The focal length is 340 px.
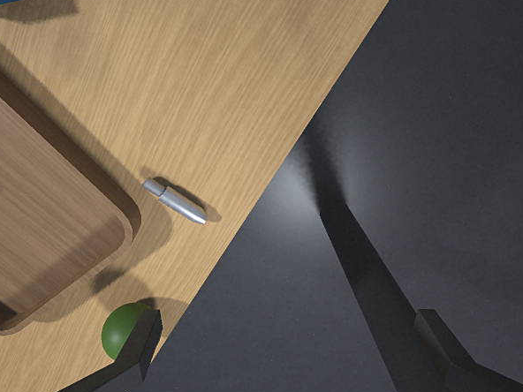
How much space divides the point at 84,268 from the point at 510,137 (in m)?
1.123

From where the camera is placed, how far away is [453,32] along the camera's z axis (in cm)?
84.4

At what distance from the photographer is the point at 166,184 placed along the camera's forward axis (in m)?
0.228

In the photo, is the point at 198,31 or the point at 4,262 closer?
the point at 198,31

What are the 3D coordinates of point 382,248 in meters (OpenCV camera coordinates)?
(0.394, 0.172, 1.099)

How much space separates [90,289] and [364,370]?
1353mm

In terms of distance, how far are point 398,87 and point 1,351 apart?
3.079ft

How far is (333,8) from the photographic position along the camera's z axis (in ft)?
0.623

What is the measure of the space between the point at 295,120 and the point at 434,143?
0.886 metres

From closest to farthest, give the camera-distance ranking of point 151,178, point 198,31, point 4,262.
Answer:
point 198,31 < point 151,178 < point 4,262

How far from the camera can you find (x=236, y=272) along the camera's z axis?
1.110 meters

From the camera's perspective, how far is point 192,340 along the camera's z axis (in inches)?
48.31

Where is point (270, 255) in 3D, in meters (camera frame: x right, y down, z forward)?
(0.029, 0.191, 1.088)

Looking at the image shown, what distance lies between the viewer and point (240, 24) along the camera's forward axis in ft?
0.625

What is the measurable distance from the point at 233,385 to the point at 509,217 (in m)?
1.161

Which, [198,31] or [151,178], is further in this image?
[151,178]

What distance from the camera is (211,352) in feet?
4.112

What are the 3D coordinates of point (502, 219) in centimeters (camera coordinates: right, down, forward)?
(76.2, 7.5, 107.5)

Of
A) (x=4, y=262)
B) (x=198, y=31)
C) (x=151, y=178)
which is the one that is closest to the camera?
(x=198, y=31)

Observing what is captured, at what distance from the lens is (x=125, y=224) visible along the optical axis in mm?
216

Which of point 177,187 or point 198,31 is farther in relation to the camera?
point 177,187

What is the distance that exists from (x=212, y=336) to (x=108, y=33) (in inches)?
47.31

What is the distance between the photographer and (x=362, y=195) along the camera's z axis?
101.6 centimetres
